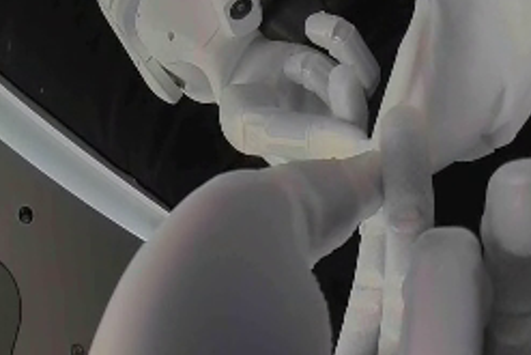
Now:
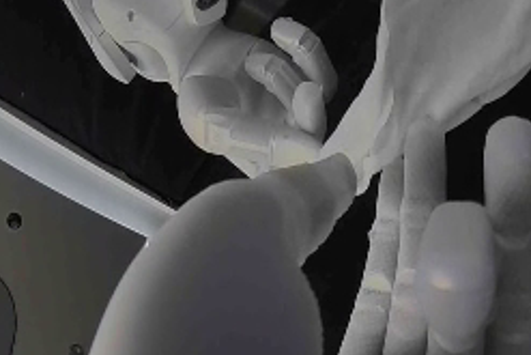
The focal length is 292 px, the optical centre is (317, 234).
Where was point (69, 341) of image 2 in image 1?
[71, 339]
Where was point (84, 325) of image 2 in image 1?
[86, 325]
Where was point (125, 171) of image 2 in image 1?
[135, 175]
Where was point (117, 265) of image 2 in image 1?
[117, 266]
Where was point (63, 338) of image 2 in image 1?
[64, 336]
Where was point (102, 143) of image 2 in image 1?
[114, 145]
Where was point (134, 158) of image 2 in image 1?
[145, 164]
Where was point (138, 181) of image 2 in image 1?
[147, 187]
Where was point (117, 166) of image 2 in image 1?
[127, 170]
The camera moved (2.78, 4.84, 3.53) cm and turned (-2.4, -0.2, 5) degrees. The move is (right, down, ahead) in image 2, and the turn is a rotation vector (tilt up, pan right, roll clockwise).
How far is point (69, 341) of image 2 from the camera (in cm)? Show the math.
In image 1: (71, 339)
Lens distortion: too large to triangulate
Depth ≈ 98.4 cm
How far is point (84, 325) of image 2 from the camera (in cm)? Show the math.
In image 1: (86, 325)
Lens distortion: too large to triangulate
Depth ≈ 107.5 cm
